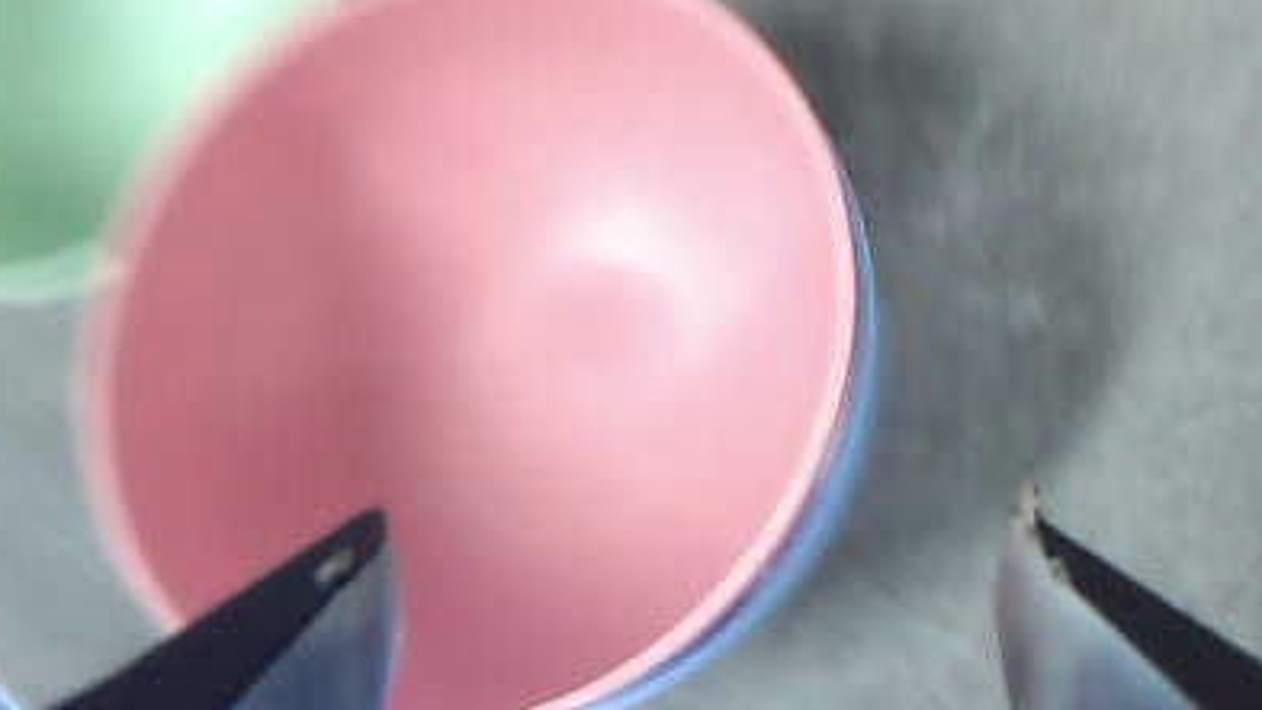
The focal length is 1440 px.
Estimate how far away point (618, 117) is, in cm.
32.0
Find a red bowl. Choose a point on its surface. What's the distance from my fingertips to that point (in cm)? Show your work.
Where the fingertips would meet: at (698, 548), depth ≈ 13.4 cm
Red bowl: at (486, 322), depth ≈ 35.0 cm
Ahead = object depth - fingertip depth = 35.0 - 13.4 = 21.6 cm
Right of the fingertips ≈ -5.2 cm
Down from the fingertips ≈ -1.3 cm
Distance = √(ahead² + right² + down²) = √(21.6² + (-5.2)² + (-1.3)²) = 22.3 cm
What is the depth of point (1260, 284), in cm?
30.9
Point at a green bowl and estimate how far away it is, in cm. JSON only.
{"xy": [101, 49], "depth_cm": 41.6}
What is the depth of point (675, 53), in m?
0.294
